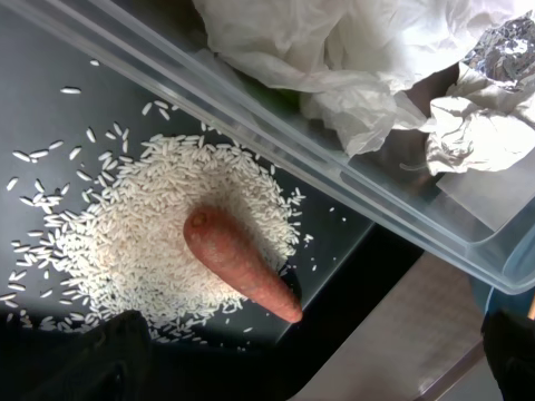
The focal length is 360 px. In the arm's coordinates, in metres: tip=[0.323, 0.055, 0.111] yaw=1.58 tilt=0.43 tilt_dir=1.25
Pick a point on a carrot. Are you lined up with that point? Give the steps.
Carrot: pixel (223, 248)
Spot straight below the gripper: (220, 147)
Gap right in the image ≈ -0.009 m
Gap up in the image ≈ -0.041 m
Image right, in the arm's axes = (cos(yaw), sin(yaw)) = (cos(1.58), sin(1.58)) = (-0.009, 1.000)
Image up, in the arm's axes = (-sin(yaw), cos(yaw)) = (-1.000, -0.009)
Move = gap right · image right + gap up · image up = -0.009 · (-0.009, 1.000) + (-0.041) · (-1.000, -0.009) = (0.041, -0.009) m
New position = tip + move = (0.323, 0.055) + (0.041, -0.009) = (0.364, 0.046) m
Length of the move = √(0.041² + (-0.009)²) = 0.042 m
Lined up (within 0.02 m)? 0.042 ≥ 0.02, so no
